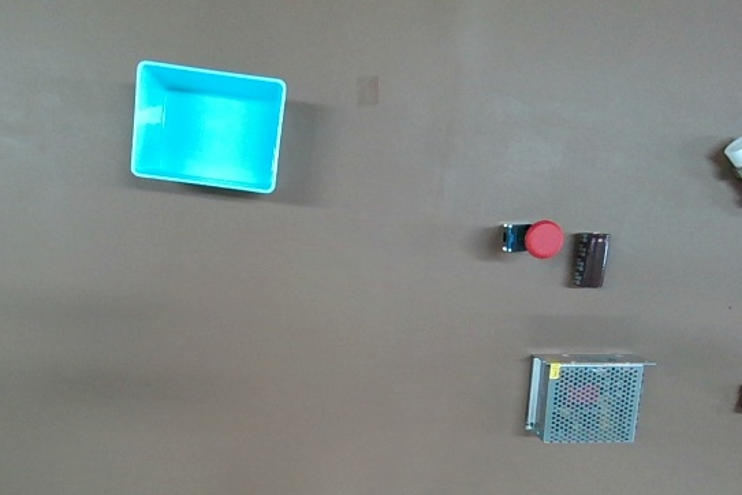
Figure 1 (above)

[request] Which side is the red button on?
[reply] right
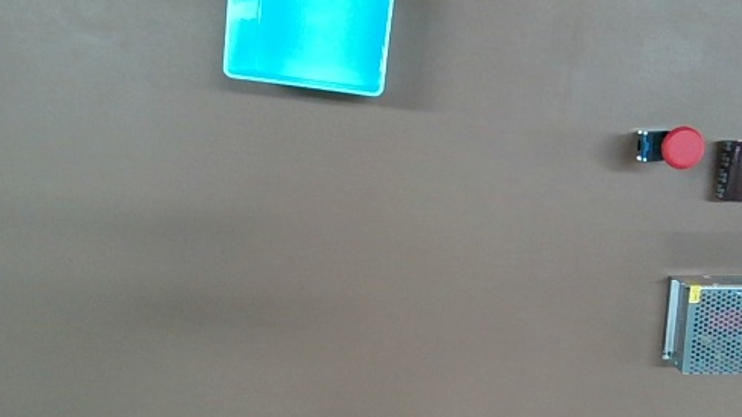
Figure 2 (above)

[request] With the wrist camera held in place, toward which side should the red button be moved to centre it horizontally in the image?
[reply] left
